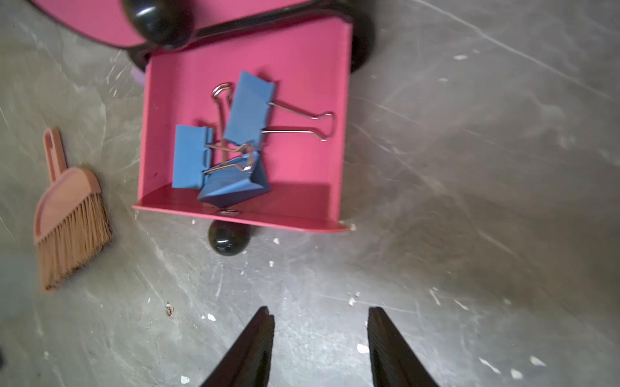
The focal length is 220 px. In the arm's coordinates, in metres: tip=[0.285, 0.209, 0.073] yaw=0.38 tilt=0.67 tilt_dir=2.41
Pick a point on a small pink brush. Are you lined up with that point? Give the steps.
Small pink brush: at (67, 214)
Where the gripper would land if lowered vertically: (348, 280)
Error right in the picture ≈ -0.333 m
Error up in the picture ≈ 0.048 m
Picture right, in the arm's axes = (cos(yaw), sin(yaw)) = (cos(0.38), sin(0.38)) = (0.929, 0.371)
Picture up, in the arm's axes = (-sin(yaw), cos(yaw)) = (-0.371, 0.929)
Move = error right × picture right + error up × picture up = -0.333 × (0.929, 0.371) + 0.048 × (-0.371, 0.929) = (-0.327, -0.079) m
Target = tip + move = (0.285, 0.209) + (-0.327, -0.079) = (-0.042, 0.130) m
Distance to move = √((-0.327)² + (-0.079)²) = 0.336 m
Lined up (within 0.02 m)? 0.336 ≥ 0.02, so no
